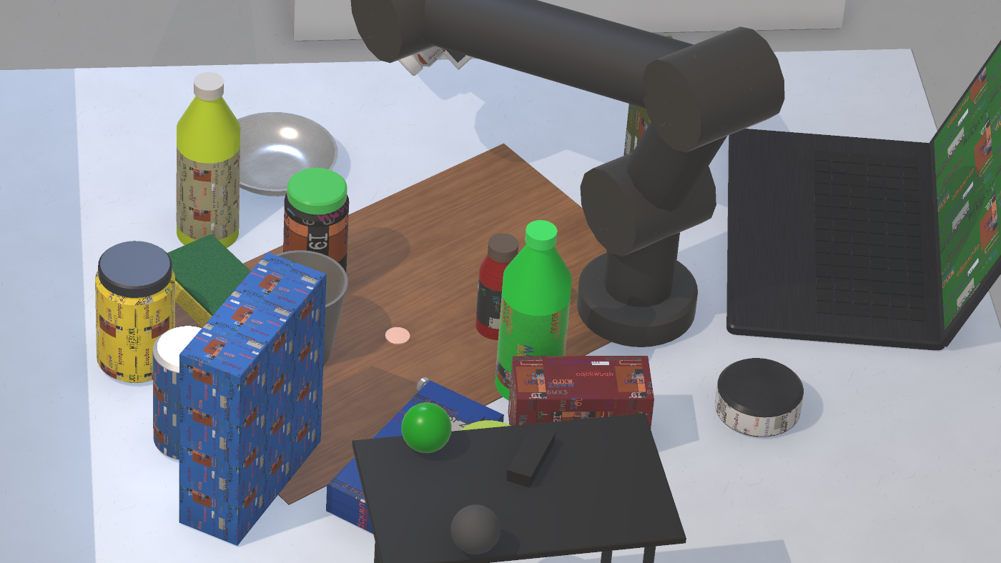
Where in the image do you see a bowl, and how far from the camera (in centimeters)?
[281,151], 391.6 centimeters

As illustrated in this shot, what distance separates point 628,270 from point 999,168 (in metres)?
0.40

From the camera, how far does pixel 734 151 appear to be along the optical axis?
3947 millimetres

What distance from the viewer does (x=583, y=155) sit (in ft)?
12.95

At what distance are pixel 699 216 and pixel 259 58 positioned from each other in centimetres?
179.4

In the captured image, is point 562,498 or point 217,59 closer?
point 562,498

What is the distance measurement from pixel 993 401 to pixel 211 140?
0.82 metres

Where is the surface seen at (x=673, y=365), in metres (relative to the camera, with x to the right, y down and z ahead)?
(0.173, 0.084, 3.702)

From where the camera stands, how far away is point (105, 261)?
357.6 cm

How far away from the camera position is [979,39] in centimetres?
548.0

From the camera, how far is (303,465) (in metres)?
3.56

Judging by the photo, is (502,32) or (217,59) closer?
(502,32)

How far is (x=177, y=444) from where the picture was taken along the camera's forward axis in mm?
3537

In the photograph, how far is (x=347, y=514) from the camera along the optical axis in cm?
350.0

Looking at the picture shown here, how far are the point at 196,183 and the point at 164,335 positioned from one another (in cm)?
27.2

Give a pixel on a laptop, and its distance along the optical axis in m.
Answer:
[867, 229], 3.861 m

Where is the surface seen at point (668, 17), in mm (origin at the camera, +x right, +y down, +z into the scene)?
(247, -387, 5425)

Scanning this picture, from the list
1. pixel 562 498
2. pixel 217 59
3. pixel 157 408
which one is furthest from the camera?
pixel 217 59

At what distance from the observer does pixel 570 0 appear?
17.665ft
